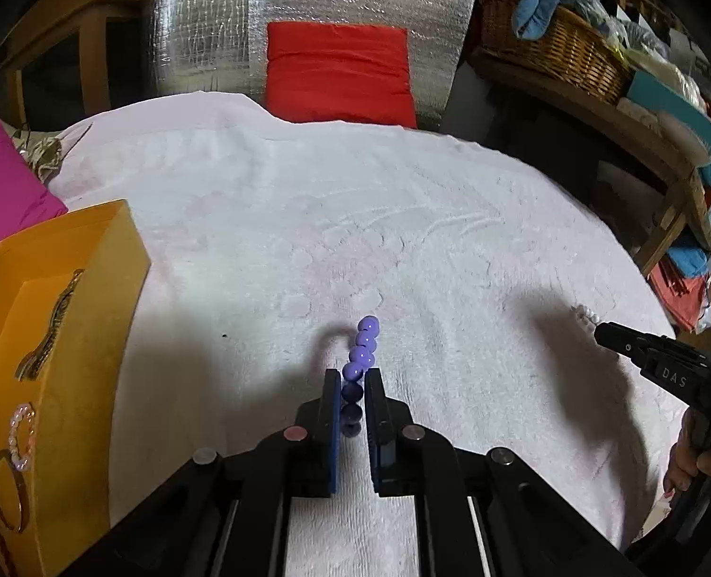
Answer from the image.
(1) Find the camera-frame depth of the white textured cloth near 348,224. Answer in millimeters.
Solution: 249 millimetres
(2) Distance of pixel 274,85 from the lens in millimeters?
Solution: 565 millimetres
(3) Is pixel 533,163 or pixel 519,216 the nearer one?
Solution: Pixel 519,216
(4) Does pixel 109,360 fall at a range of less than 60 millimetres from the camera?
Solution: No
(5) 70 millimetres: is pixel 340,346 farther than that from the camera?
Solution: Yes
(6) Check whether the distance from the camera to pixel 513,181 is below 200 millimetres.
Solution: No
